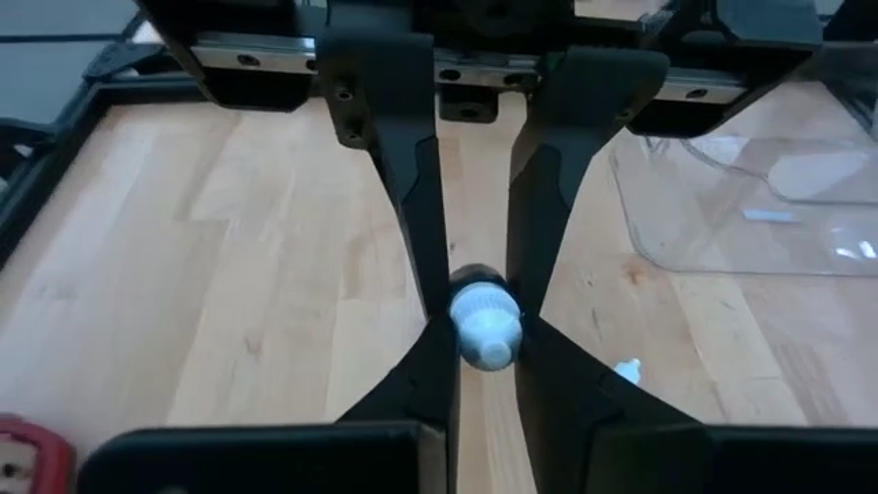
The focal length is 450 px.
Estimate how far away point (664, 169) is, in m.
0.38
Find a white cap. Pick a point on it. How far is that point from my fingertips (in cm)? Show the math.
Where the fingertips would meet: at (484, 329), depth ≈ 11.0 cm
White cap: at (486, 313), depth ≈ 9.8 cm
Forward = object depth − fingertip depth = 9.8 − 11.0 = -1.2 cm
Right of the fingertips ≈ 0.0 cm
Down from the fingertips ≈ -0.5 cm
Total distance = √(forward² + right² + down²) = √((-1.2)² + 0.0² + (-0.5)²) = 1.3 cm
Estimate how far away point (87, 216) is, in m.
0.35
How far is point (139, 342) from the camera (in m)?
0.29
